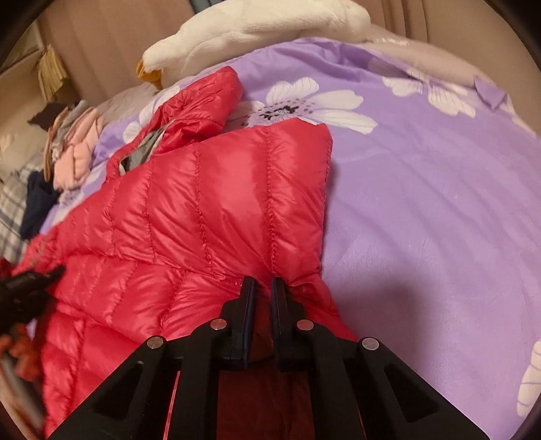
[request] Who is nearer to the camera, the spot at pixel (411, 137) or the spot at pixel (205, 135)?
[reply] the spot at pixel (411, 137)
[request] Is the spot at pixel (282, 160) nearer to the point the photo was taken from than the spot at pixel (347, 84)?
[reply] yes
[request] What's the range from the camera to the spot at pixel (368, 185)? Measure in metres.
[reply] 0.145 m
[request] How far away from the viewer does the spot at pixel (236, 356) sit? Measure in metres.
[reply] 0.063 m
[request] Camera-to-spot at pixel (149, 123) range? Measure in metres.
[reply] 0.300 m
